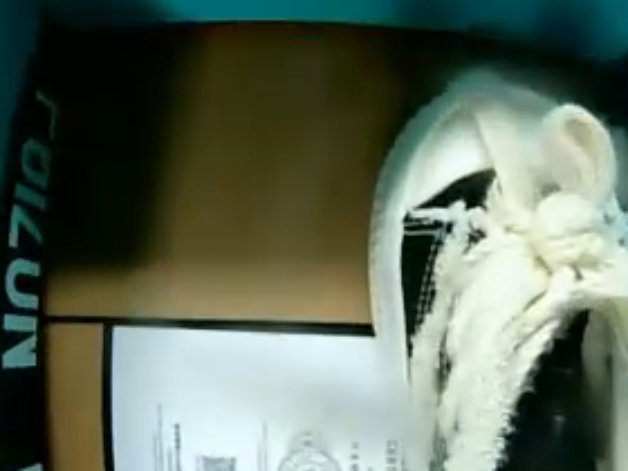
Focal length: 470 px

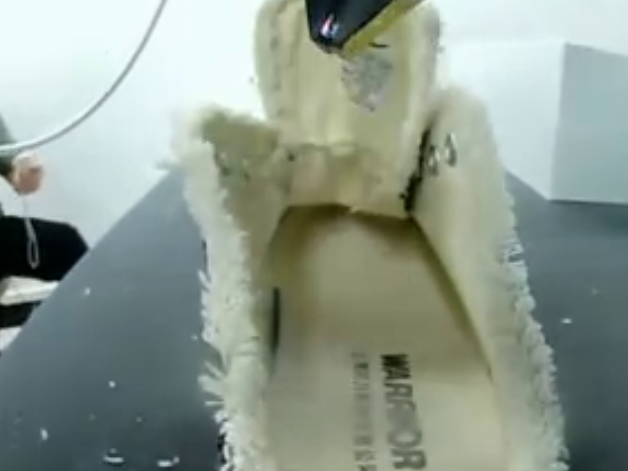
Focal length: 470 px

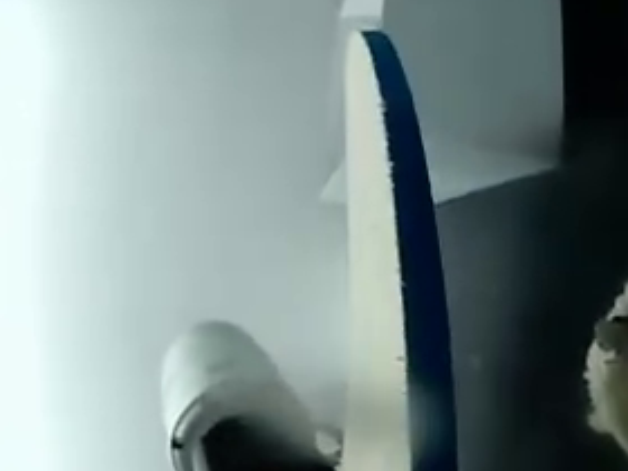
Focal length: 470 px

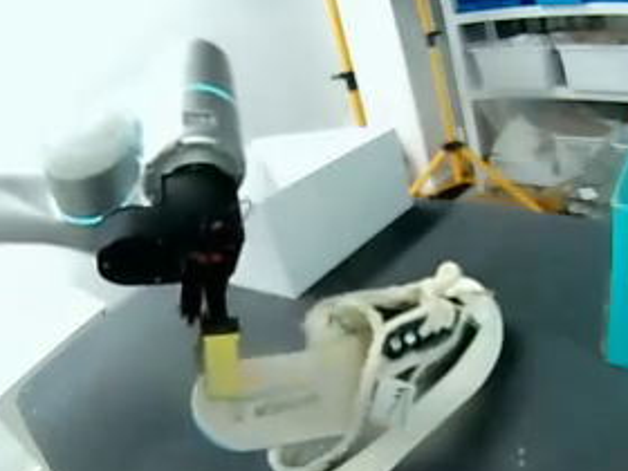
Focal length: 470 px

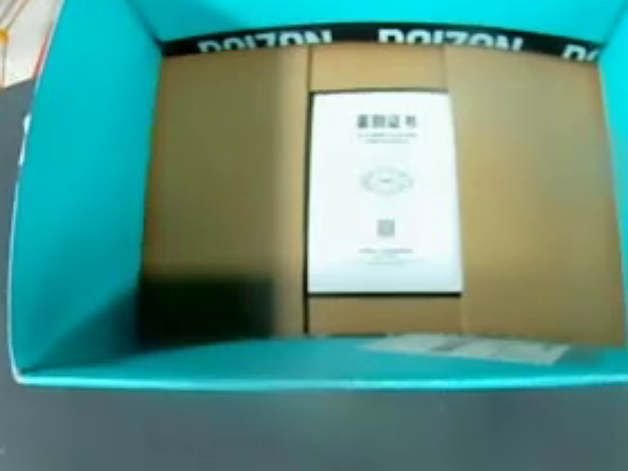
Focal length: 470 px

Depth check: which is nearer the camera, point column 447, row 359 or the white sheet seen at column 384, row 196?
Point column 447, row 359 is closer to the camera.
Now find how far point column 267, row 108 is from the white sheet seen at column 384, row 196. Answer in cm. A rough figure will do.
Around 12 cm, point to point.
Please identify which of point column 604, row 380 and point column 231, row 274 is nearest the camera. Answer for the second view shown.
Point column 231, row 274, by the look of it.
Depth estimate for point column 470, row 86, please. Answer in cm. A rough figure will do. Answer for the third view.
30 cm or so.
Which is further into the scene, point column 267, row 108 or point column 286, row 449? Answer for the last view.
It would be point column 267, row 108.
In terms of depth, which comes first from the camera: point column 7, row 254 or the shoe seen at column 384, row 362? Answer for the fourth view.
The shoe seen at column 384, row 362 is closer to the camera.
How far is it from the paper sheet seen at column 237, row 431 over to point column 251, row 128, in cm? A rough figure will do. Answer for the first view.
About 12 cm, straight-line.
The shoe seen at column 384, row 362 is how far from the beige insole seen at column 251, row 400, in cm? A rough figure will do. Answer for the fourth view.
Estimated: 10 cm.
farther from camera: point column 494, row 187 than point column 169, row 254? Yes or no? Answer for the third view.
No.
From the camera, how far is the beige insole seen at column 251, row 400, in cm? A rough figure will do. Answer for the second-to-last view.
Approximately 30 cm.
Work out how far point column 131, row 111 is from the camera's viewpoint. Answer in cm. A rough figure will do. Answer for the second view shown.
Roughly 154 cm.
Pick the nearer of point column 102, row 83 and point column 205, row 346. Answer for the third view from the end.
Going with point column 205, row 346.
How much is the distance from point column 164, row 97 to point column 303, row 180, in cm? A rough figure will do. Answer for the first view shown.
I get 8 cm.
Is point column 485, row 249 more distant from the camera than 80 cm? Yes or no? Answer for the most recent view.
No.
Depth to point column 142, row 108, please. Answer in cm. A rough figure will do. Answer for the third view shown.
Maybe 157 cm.
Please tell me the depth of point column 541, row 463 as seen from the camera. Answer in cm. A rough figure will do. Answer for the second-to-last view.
It's roughly 29 cm from the lens.
